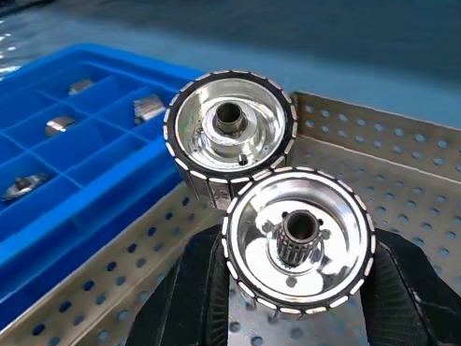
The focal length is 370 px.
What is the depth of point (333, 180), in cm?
8.8
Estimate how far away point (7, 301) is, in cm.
17.8
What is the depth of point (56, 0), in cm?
80.9
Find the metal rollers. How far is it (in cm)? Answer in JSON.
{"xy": [298, 239], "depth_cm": 7.6}
